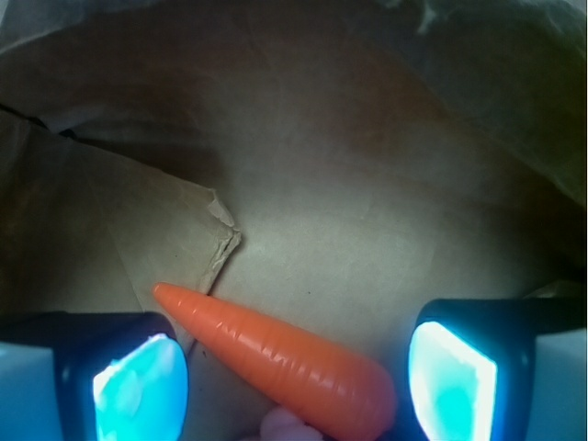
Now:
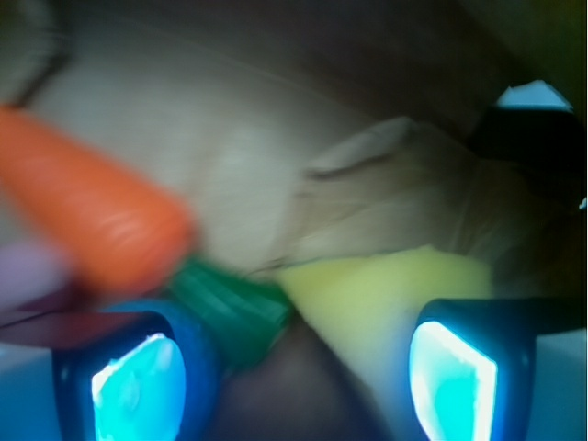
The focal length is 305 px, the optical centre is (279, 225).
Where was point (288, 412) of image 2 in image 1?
out of view
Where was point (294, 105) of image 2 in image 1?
[437, 258]
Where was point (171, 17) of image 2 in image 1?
[321, 195]
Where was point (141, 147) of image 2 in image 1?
[321, 312]
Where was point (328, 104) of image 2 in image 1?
[465, 253]
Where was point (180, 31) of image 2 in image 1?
[331, 206]
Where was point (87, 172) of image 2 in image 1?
[317, 366]
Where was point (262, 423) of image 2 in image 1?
out of view
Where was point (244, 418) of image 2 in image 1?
out of view
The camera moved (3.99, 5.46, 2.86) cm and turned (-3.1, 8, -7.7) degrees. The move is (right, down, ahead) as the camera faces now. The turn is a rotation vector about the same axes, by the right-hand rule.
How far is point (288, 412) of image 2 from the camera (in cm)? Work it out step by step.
In image 1: out of view, so can't triangulate
Estimated depth ≈ 8.7 cm
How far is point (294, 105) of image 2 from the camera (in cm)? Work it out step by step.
In image 1: (437, 258)
Lens distortion: small
With the camera's turn undone = (437, 258) rotated by (3.1, -8, 7.7) degrees = (381, 257)
Shift in y = 257 - 105 = 152 px
Pixels from centre = 257 - 225 = 32 px
Depth = (focal length · move down - pixels from centre · move ahead) / shift = (305 · 5.46 - 32 · 2.86) / 152 = (1665.3 - 91.52) / 152 = 1573.78 / 152 = 10.4 cm
